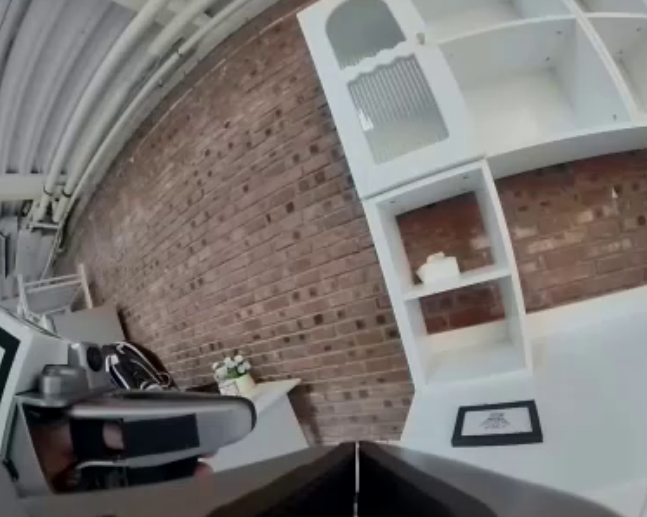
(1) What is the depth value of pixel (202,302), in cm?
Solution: 138 centimeters
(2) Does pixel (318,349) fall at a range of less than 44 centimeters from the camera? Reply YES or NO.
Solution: NO
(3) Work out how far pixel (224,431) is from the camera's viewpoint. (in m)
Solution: 0.12 meters
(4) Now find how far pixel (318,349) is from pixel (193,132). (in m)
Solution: 1.32 meters
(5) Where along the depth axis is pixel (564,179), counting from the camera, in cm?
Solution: 66 centimeters
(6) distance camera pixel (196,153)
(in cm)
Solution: 136 centimeters
